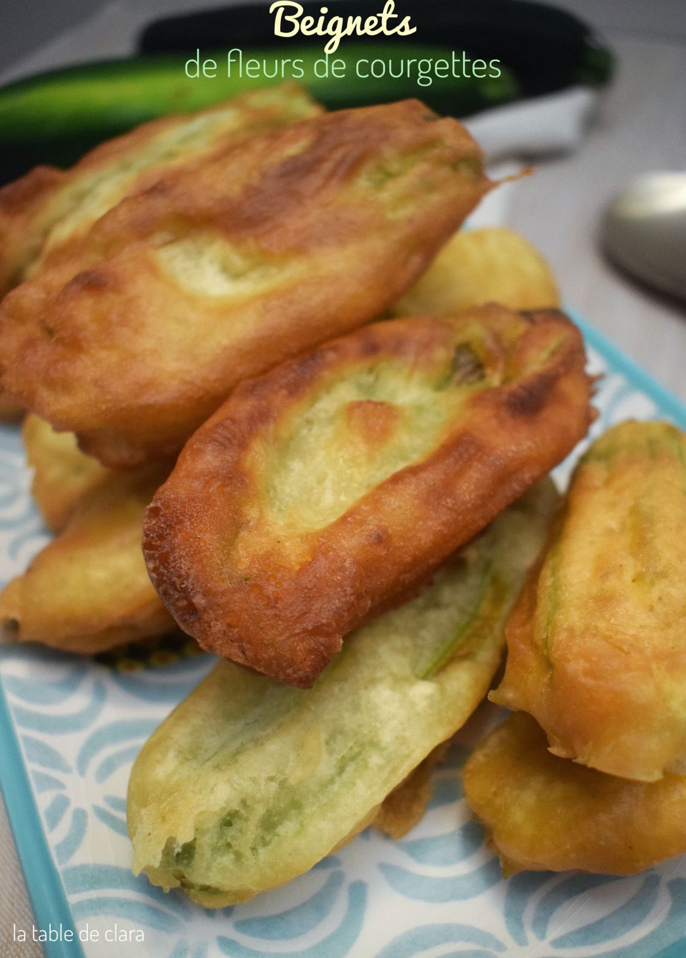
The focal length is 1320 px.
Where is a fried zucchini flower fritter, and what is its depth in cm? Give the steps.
Position in the image: (360, 478)
Edge pixels: (167, 605), (574, 329)
Apparent size = sqrt((574 - 167)^2 + (605 - 329)^2) = 492 px
True size: about 9.0 cm
Depth = focal length * true size / apparent size = 1320 * 9.0 / 492 = 24.1 cm
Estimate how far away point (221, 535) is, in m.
0.23
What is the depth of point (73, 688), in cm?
26.7
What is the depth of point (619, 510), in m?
0.25
